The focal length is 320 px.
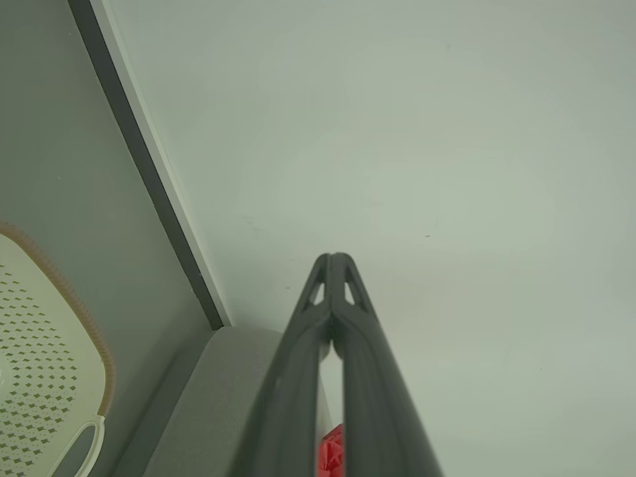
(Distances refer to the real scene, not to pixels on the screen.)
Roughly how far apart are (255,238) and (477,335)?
0.594 meters

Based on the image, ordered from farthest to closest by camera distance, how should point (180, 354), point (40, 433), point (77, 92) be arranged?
point (180, 354)
point (77, 92)
point (40, 433)

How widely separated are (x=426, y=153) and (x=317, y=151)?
205 mm

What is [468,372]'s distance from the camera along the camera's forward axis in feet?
2.761

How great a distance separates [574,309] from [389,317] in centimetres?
42.3

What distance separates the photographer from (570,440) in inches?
35.26

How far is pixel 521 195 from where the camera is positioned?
2.003 ft

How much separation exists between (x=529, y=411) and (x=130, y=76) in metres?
1.250

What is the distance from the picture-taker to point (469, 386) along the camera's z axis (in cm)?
86.3

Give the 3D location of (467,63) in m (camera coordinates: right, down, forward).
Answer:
(0.244, -0.286, 0.516)

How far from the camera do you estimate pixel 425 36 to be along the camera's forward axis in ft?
1.654

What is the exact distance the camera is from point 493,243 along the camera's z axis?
26.32 inches

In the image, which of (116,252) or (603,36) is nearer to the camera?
(603,36)

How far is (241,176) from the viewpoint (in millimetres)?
641

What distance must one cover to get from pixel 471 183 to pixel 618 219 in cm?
31.3

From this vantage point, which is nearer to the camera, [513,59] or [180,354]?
[513,59]

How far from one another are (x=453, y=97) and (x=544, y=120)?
0.168 meters

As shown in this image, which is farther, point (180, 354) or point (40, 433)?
point (180, 354)

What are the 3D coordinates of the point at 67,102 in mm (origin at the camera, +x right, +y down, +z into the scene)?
(-423, -231, 547)

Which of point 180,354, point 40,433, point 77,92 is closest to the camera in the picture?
point 40,433

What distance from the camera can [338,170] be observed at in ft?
2.043

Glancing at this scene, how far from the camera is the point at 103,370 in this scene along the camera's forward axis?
1.310ft

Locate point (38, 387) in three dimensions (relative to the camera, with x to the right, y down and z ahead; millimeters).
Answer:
(-360, 191, 397)
